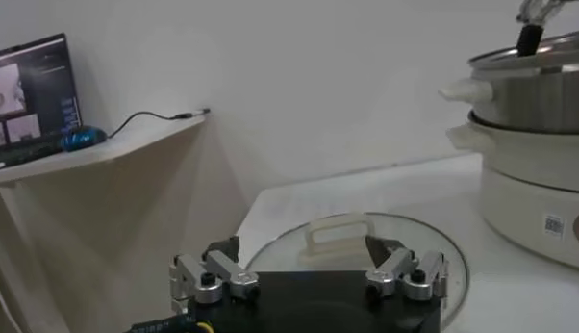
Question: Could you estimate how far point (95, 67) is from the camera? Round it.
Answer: Maybe 31 inches.

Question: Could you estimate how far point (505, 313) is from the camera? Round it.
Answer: Maybe 12 inches.

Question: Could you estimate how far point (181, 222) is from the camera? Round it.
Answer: Maybe 34 inches.

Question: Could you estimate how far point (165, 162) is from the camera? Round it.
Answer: Maybe 32 inches.

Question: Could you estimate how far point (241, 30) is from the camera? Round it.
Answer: Maybe 27 inches.

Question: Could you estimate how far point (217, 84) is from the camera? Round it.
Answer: Maybe 29 inches.

